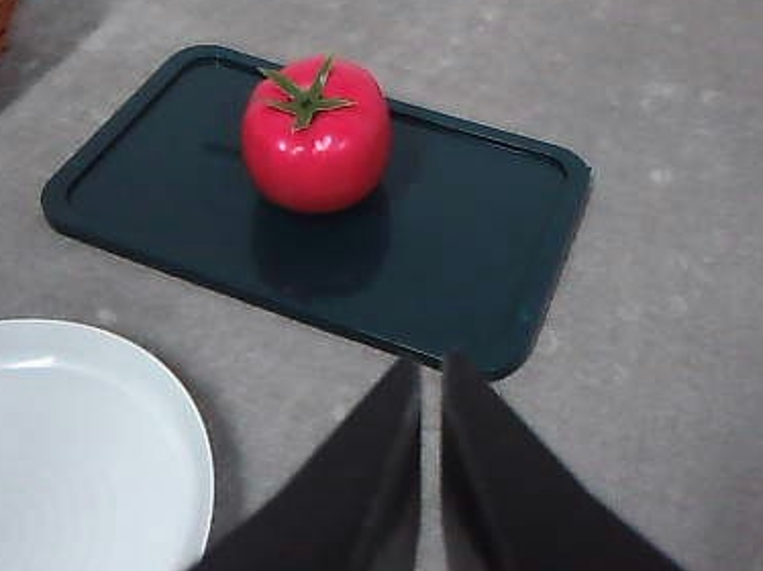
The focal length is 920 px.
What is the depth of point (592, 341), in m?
0.45
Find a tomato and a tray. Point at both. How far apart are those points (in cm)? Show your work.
Tomato: pixel (315, 133), depth ≈ 45.2 cm
Tray: pixel (474, 231), depth ≈ 49.0 cm
Difference across the image ≈ 9.5 cm
Depth difference = 49.0 - 45.2 = 3.8 cm
Total distance = sqrt(difference across the image^2 + depth difference^2) = sqrt(9.5^2 + 3.8^2) = 10.2 cm
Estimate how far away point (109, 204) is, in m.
0.49
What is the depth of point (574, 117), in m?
0.56
